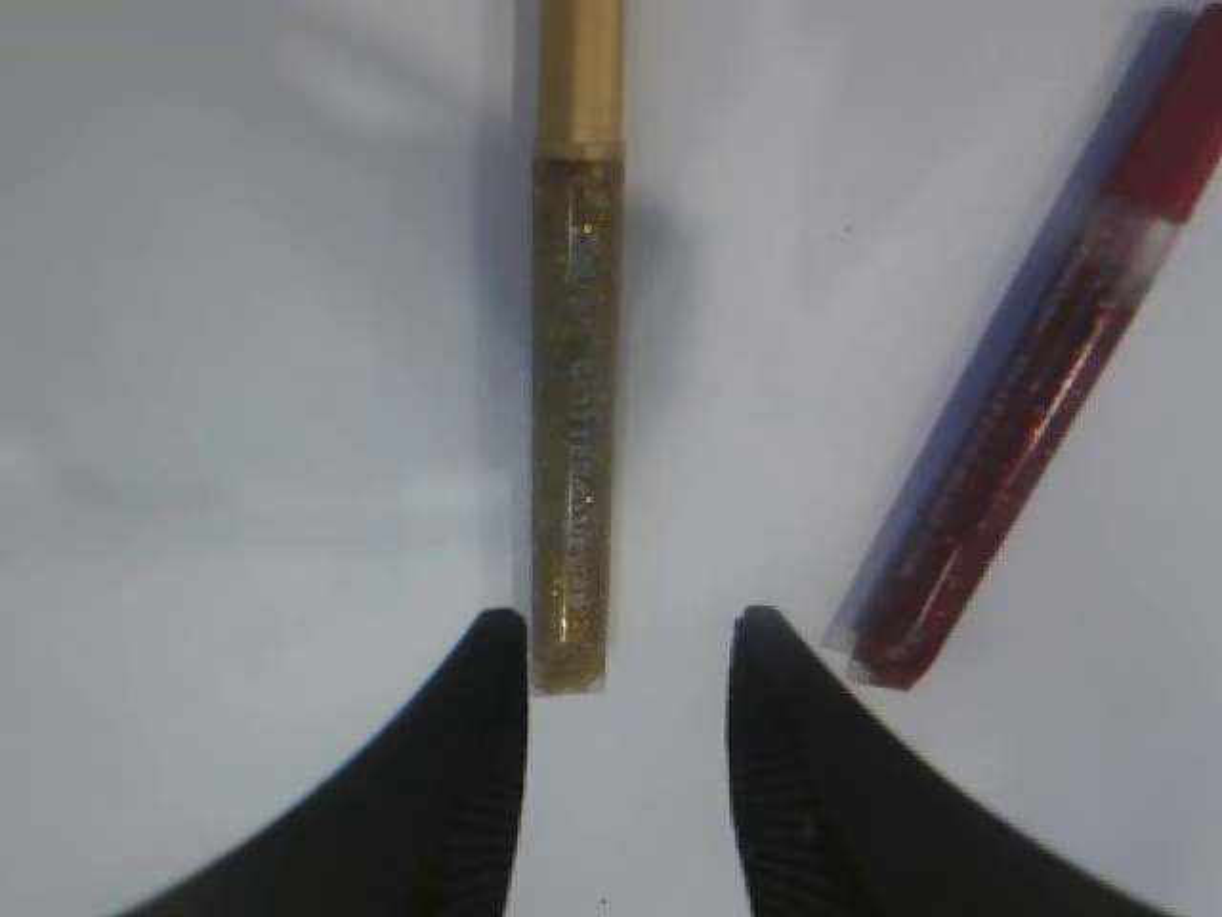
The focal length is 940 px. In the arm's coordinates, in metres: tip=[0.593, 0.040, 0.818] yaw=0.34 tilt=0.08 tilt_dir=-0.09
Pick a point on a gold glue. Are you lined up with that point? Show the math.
Gold glue: pixel (575, 438)
Going straight down, the gripper lands at: (607, 513)
Offset right in the image ≈ -0.006 m
Offset up in the image ≈ 0.014 m
Image right, in the arm's axes = (cos(yaw), sin(yaw)) = (cos(0.34), sin(0.34)) = (0.943, 0.333)
Image up, in the arm's axes = (-sin(yaw), cos(yaw)) = (-0.333, 0.943)
Move = offset right · image right + offset up · image up = -0.006 · (0.943, 0.333) + 0.014 · (-0.333, 0.943) = (-0.010, 0.011) m
Target = tip + move = (0.593, 0.040) + (-0.010, 0.011) = (0.583, 0.051) m
Distance to move = √((-0.010)² + 0.011²) = 0.015 m
Lined up (within 0.02 m)? 0.015 < 0.02, so yes
